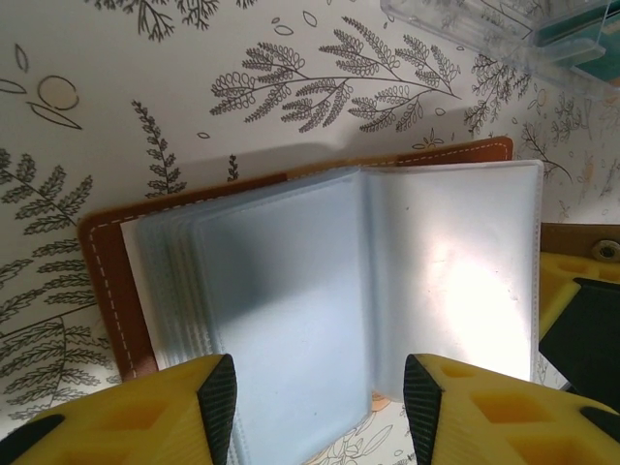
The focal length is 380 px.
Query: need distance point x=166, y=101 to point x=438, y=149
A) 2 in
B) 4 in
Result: B)
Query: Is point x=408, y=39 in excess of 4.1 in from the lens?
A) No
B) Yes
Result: B)
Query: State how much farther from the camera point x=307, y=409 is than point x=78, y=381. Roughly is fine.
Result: 1 in
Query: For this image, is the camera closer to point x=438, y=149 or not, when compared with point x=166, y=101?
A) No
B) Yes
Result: A)
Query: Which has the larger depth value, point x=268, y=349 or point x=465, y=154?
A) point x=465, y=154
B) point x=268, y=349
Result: A)
